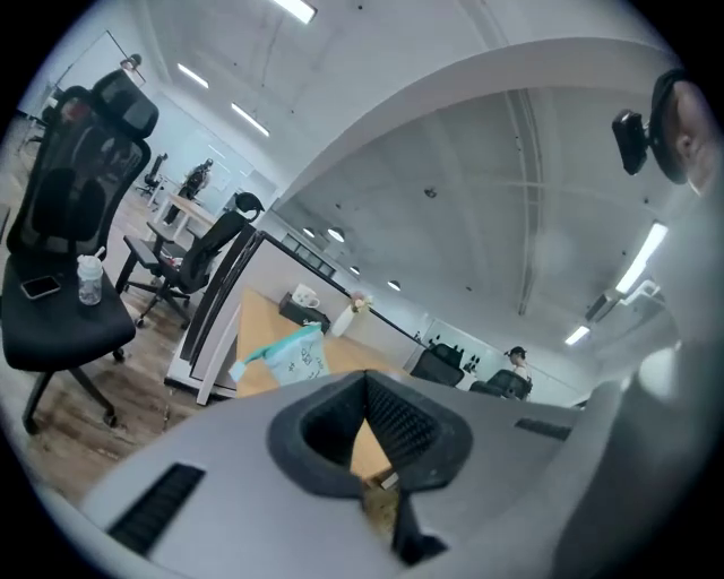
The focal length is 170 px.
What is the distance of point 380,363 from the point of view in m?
1.008

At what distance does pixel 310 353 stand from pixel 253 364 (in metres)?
0.140

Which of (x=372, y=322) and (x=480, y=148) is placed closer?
(x=372, y=322)

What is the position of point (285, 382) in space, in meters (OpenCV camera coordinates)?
(-0.124, 0.153, 0.243)

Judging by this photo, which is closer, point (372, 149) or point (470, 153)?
point (470, 153)

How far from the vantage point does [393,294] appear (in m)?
6.681

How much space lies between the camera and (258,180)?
386.4 centimetres

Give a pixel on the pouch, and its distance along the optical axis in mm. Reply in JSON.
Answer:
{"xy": [289, 356], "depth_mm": 252}

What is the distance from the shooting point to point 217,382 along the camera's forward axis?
72.7 centimetres

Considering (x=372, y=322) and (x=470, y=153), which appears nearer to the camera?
(x=372, y=322)

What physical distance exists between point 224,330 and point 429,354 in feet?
5.921

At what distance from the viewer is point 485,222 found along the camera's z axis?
252.7 cm

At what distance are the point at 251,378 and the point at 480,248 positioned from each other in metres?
4.035

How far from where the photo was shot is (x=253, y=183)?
3.822 m

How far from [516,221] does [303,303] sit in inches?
126.81

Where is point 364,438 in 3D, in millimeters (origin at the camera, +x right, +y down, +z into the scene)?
(5, 310, 286)

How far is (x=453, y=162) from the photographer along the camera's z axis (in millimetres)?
2006

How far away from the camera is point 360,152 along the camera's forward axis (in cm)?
272.9
